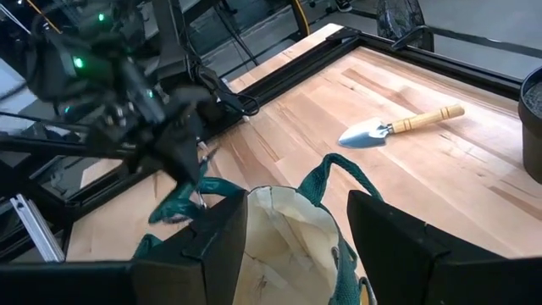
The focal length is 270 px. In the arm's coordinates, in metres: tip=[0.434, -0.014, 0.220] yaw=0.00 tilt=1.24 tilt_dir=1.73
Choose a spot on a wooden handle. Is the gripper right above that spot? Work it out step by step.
Wooden handle: pixel (452, 111)
Where the gripper would land: below the picture
Offset right in the picture ≈ 0.165 m
Offset up in the picture ≈ 0.255 m
Picture right, in the arm's axes = (cos(yaw), sin(yaw)) = (cos(0.00), sin(0.00)) = (1.000, 0.000)
Picture up, in the arm's axes = (-sin(yaw), cos(yaw)) = (0.000, 1.000)
Move = offset right * picture right + offset up * picture up = 0.165 * (1.000, 0.000) + 0.255 * (0.000, 1.000) = (0.165, 0.255) m
New position = tip + move = (0.434, -0.014) + (0.165, 0.255) = (0.599, 0.241) m
Length of the move = sqrt(0.165^2 + 0.255^2) = 0.304 m
Lined up (within 0.02 m)? 0.304 >= 0.02, so no
